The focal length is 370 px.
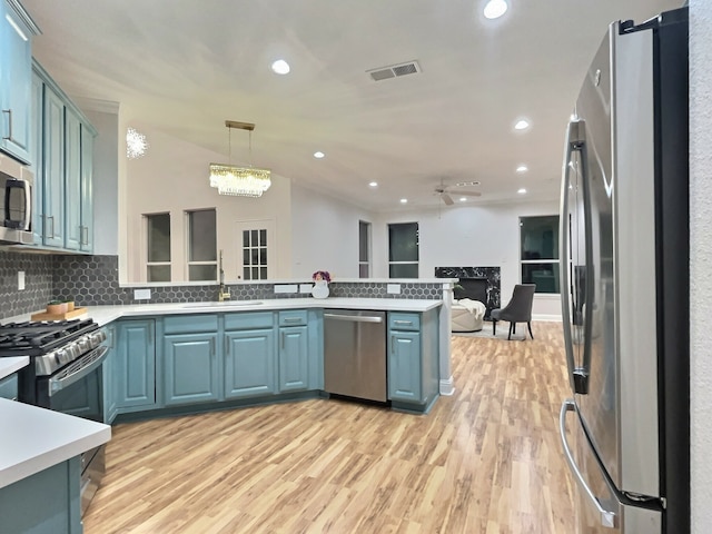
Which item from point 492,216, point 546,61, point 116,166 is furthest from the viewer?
point 492,216

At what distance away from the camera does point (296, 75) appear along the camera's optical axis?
2738mm

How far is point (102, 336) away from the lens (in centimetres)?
223

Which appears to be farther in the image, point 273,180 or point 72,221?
point 273,180

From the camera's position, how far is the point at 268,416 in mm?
3014

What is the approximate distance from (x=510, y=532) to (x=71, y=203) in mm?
3394

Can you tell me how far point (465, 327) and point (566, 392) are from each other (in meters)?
3.10

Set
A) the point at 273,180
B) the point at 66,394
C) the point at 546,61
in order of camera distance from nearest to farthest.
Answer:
the point at 66,394, the point at 546,61, the point at 273,180

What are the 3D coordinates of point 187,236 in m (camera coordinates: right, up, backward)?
(-3.02, 0.55, -6.56)

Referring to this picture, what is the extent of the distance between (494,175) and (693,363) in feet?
18.6

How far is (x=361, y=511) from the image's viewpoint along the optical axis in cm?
183

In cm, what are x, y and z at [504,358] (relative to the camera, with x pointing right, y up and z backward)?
(198, -122, -488)

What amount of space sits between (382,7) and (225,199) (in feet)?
16.2

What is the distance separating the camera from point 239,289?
3715 millimetres

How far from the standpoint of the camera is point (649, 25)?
0.74 metres

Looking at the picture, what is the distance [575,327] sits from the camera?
3.59ft

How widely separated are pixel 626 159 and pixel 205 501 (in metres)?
2.27

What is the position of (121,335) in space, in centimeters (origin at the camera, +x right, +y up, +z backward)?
(-178, -52, -279)

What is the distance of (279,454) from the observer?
238 cm

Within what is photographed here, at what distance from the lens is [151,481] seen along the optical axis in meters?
2.07

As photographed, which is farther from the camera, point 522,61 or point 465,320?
point 465,320

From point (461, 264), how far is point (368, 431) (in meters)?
6.49

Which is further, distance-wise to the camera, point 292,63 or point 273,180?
point 273,180
